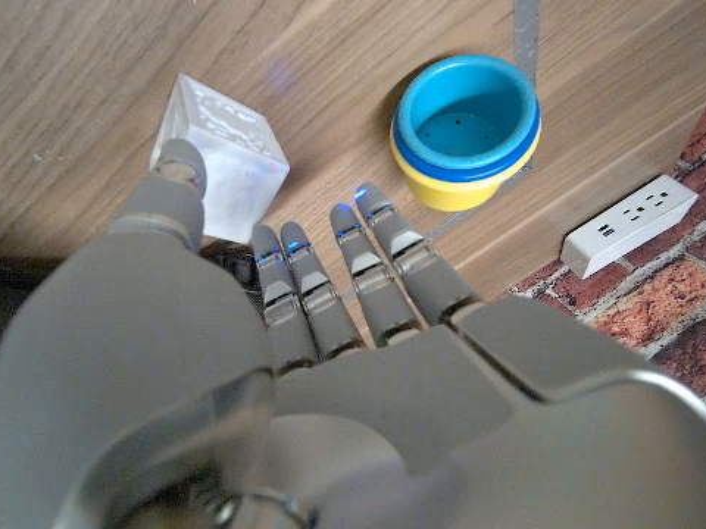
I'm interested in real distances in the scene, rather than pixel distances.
Between pixel (146, 50) and pixel (481, 137), the distance is 8.2 in.
As far as I can tell, pixel (241, 265) is 9.5 in from the camera.
Seen from the camera, pixel (346, 174) lies at a depth of 10.2 in.
Looking through the camera, pixel (146, 50) is about 5.9 in away.
The distance between the lens and pixel (294, 40) is 7.1 in.
